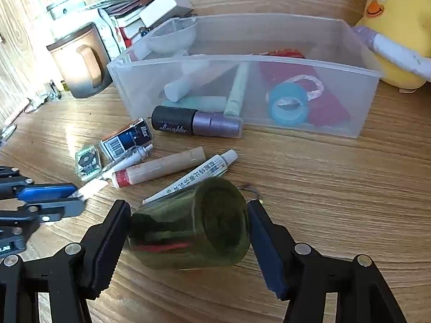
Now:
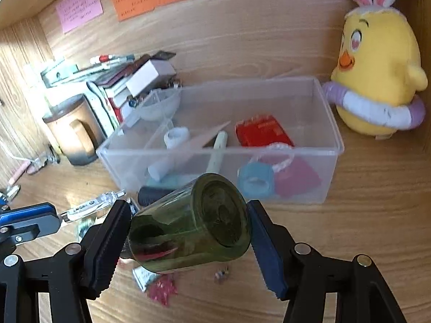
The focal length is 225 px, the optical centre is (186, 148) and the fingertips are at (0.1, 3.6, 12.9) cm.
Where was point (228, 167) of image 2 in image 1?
[254, 92]
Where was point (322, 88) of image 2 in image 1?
[351, 29]
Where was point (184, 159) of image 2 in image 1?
[205, 81]
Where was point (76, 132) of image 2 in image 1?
[83, 56]
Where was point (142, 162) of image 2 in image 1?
[157, 84]
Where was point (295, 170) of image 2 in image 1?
[326, 102]
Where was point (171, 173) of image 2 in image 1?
[191, 94]
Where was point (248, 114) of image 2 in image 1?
[272, 48]
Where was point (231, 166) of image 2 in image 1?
[258, 91]
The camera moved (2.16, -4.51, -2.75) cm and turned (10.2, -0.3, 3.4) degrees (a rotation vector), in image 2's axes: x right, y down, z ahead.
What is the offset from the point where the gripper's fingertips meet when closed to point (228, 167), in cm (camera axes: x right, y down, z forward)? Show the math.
Same point in image 1: (254, 92)
Lens distortion: too large to triangulate
Depth ≈ 20.2 cm
Right of the camera = (x - centre x) × depth / focal length = (228 - 186) × 20.2 / 225 = 3.8 cm
Down from the camera = (y - centre y) × depth / focal length = (167 - 148) × 20.2 / 225 = 1.7 cm
Offset = (right, down, depth) - fingertips = (3.8, 1.7, 20.2) - (0.1, 3.6, 12.9) = (3.7, -1.9, 7.3) cm
If I closed now, would that point be between the fingertips? no
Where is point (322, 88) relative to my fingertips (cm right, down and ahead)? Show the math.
Same point in image 1: (351, 29)
Lens distortion: too large to triangulate
Depth ≈ 24.6 cm
Right of the camera ≈ 17.6 cm
Down from the camera ≈ -7.8 cm
Offset = (right, down, depth) - fingertips = (17.6, -7.8, 24.6) - (0.1, 3.6, 12.9) = (17.5, -11.4, 11.7) cm
If I closed now, would that point be between the fingertips? no
